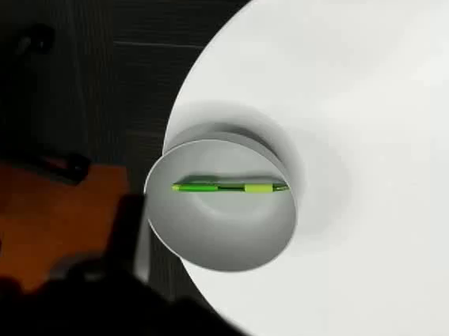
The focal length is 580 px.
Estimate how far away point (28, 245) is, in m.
1.830
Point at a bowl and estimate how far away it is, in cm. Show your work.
Pixel: (226, 231)
Edges: (202, 136), (237, 270)
Apparent size = √((237 - 202)² + (270 - 136)²) = 138 px
Actual size ≈ 15.5 cm
Distance from the camera = focal length · actual size / apparent size = 580 · 15.5 / 138 = 65.1 cm
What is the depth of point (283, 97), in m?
0.619
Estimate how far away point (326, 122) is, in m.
0.620
